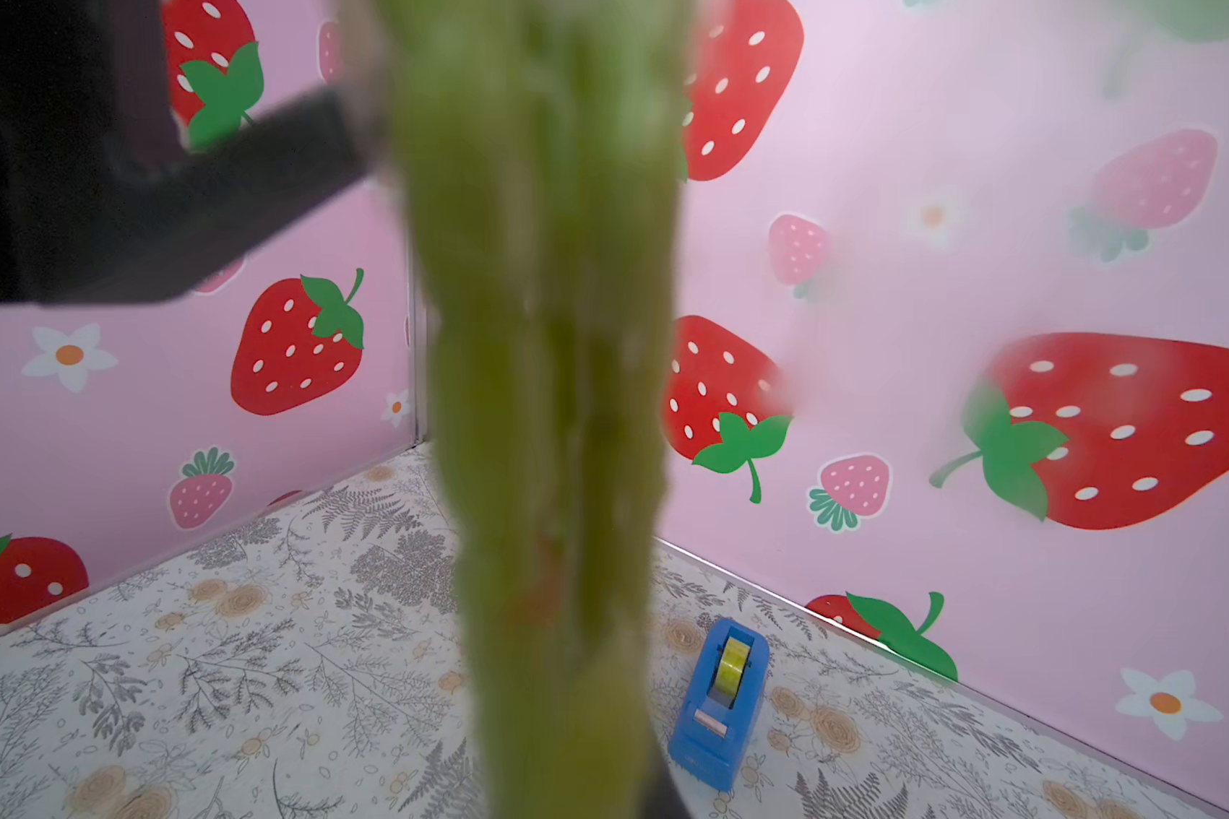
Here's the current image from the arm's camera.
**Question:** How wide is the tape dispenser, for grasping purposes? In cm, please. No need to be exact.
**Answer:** 6

